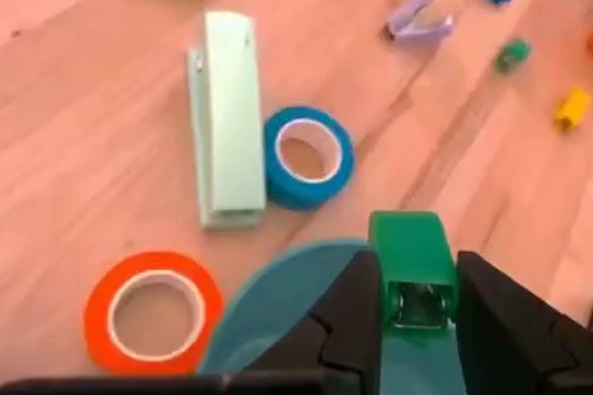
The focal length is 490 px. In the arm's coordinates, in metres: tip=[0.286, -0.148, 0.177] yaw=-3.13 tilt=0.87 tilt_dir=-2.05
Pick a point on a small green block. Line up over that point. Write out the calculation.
Small green block: at (411, 263)
Where the gripper would land: (414, 269)
Error right in the image ≈ -0.004 m
Error up in the image ≈ 0.000 m
Image right, in the arm's axes = (cos(yaw), sin(yaw)) = (cos(-3.13), sin(-3.13)) = (-1.000, -0.012)
Image up, in the arm's axes = (-sin(yaw), cos(yaw)) = (0.012, -1.000)
Move = error right · image right + error up · image up = -0.004 · (-1.000, -0.012) + 0.000 · (0.012, -1.000) = (0.004, 0.000) m
Target = tip + move = (0.286, -0.148) + (0.004, 0.000) = (0.290, -0.148) m
Length of the move = √(0.004² + 0.000²) = 0.004 m
Lined up already (within 0.02 m)? 0.004 < 0.02, so yes
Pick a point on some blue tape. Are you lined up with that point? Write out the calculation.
Blue tape: at (307, 157)
Where the gripper would land: (414, 269)
Error right in the image ≈ 0.043 m (measured parallel to the ground, though from here the point appears left of the landing spot)
Error up in the image ≈ 0.115 m
Image right, in the arm's axes = (cos(yaw), sin(yaw)) = (cos(-3.13), sin(-3.13)) = (-1.000, -0.012)
Image up, in the arm's axes = (-sin(yaw), cos(yaw)) = (0.012, -1.000)
Move = error right · image right + error up · image up = 0.043 · (-1.000, -0.012) + 0.115 · (0.012, -1.000) = (-0.042, -0.116) m
Target = tip + move = (0.286, -0.148) + (-0.042, -0.116) = (0.244, -0.264) m
Length of the move = √((-0.042)² + (-0.116)²) = 0.123 m
Lined up (within 0.02 m)? 0.123 ≥ 0.02, so no
